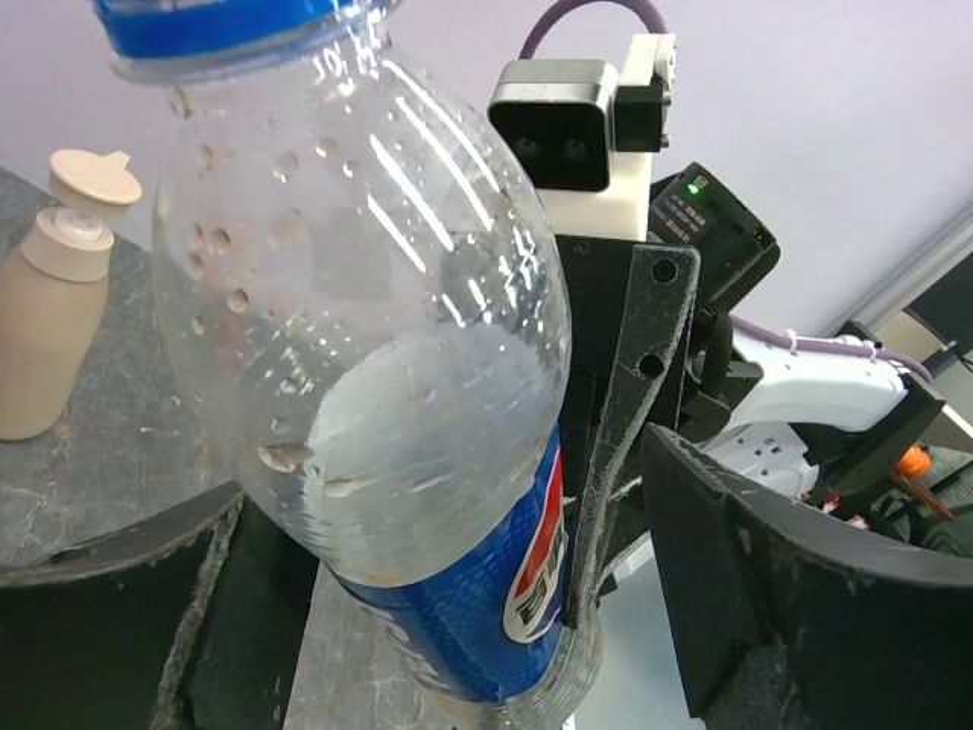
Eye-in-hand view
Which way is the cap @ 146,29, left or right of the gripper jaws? left
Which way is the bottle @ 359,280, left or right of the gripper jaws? left
